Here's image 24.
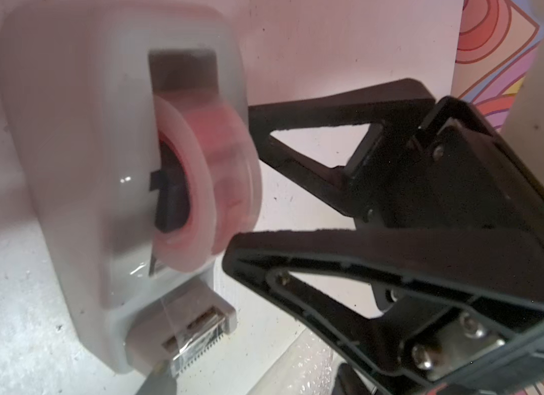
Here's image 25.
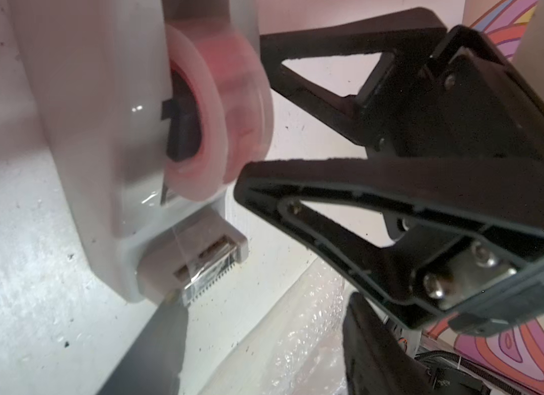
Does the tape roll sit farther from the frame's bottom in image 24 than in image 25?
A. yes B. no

B

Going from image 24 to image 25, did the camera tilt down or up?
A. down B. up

A

